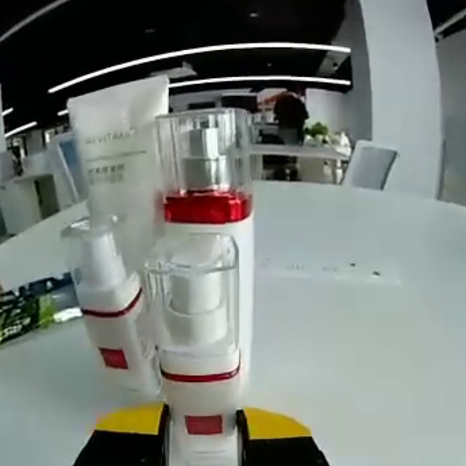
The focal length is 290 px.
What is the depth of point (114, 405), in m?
0.17
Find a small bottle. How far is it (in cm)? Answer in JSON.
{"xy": [192, 268], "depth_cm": 8.0}
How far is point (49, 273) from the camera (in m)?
0.37
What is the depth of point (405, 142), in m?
1.81
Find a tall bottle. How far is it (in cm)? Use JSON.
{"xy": [204, 146], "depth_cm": 11.3}
